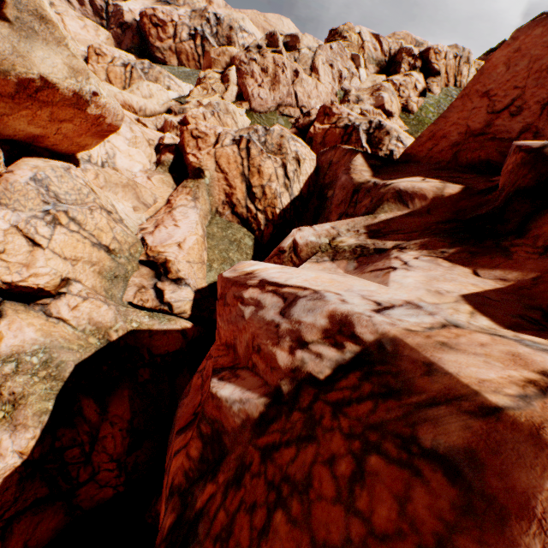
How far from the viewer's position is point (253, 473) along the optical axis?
3926mm

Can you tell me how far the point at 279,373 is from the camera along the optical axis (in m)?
5.01

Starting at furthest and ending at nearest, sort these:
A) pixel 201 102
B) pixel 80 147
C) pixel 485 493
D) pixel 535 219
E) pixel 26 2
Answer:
1. pixel 201 102
2. pixel 80 147
3. pixel 26 2
4. pixel 535 219
5. pixel 485 493

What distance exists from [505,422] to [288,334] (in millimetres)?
3602

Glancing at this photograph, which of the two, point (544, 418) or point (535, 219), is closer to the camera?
point (544, 418)

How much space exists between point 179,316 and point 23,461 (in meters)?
8.03

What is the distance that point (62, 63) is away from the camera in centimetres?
1123

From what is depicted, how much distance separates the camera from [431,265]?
28.3ft

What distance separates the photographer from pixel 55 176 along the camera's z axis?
13055 mm

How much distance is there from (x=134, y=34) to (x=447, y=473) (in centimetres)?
10748

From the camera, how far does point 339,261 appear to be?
38.7 ft

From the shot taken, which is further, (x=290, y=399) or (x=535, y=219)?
(x=535, y=219)

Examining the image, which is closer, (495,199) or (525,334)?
(525,334)

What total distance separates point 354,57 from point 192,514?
55040 millimetres

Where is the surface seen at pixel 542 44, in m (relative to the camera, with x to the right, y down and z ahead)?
(17.16, -14.70, 17.52)

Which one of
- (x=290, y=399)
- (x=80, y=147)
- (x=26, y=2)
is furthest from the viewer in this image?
(x=80, y=147)

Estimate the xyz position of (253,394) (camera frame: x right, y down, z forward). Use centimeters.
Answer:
(-39, 222, 505)

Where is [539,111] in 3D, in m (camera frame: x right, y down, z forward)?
(16.54, -10.09, 17.05)

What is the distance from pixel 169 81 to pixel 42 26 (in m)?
42.1

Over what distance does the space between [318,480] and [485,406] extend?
73.2 inches

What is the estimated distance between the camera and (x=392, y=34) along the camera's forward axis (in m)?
48.5

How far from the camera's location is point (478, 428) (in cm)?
251

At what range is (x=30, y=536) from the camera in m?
8.91
